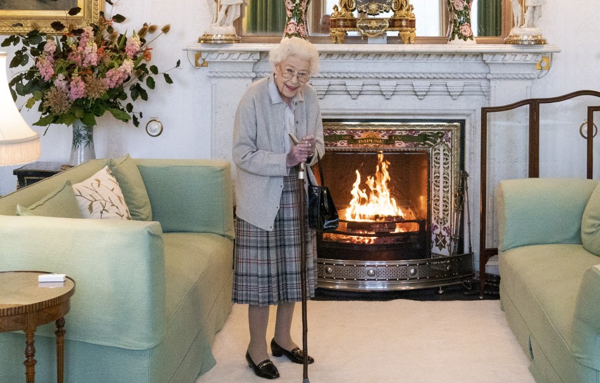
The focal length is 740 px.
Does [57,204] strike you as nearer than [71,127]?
Yes

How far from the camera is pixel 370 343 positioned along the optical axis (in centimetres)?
350

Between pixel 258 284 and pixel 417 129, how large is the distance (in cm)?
202

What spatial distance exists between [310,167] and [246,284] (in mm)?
556

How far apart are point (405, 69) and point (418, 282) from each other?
1302 millimetres

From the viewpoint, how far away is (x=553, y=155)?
15.1 ft

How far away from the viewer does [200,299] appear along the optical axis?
3093 mm

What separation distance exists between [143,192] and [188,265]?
2.17 ft

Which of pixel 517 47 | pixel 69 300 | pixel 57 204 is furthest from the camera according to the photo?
pixel 517 47

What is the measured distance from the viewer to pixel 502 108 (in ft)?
13.9

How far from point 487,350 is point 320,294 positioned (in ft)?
3.93

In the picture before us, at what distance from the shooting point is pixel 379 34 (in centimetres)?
449

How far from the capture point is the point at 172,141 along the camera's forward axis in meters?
4.66

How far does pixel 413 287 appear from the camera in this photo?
4.29 meters

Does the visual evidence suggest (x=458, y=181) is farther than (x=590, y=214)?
Yes

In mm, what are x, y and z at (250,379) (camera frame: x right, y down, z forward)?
(-209, 786, 3076)

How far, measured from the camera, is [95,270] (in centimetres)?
232

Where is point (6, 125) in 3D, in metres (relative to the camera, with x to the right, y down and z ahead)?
(-0.89, -0.20, 2.22)

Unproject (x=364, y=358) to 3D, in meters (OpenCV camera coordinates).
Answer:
(0.29, 0.75, 3.30)

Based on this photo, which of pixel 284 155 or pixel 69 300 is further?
pixel 284 155

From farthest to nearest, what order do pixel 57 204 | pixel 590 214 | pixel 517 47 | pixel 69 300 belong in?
pixel 517 47 > pixel 590 214 > pixel 57 204 > pixel 69 300

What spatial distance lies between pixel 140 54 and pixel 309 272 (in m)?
1.94

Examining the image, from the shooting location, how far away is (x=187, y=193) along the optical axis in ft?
12.4
